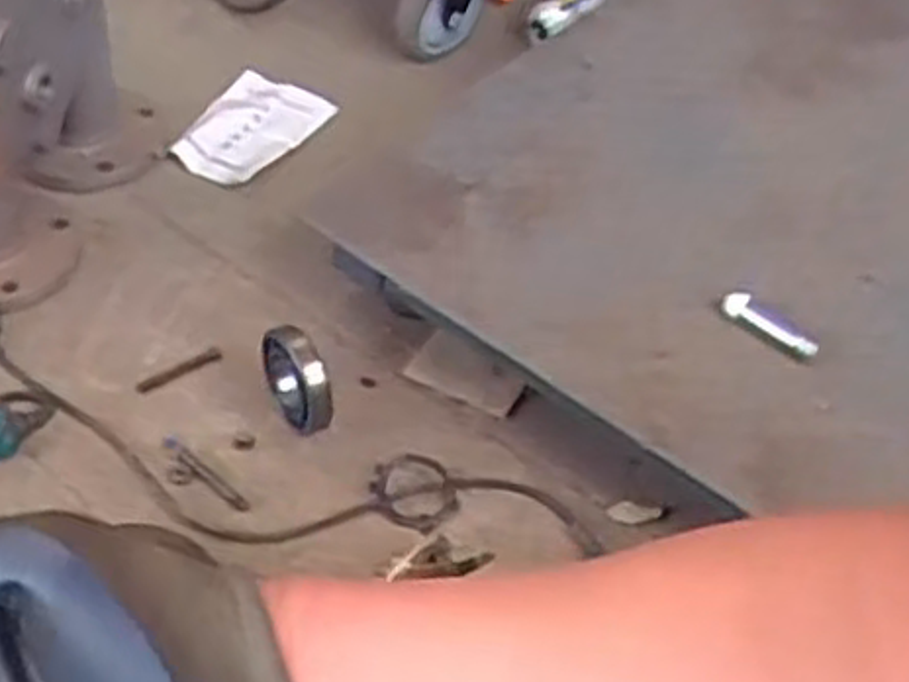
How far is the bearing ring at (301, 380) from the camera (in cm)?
111.4
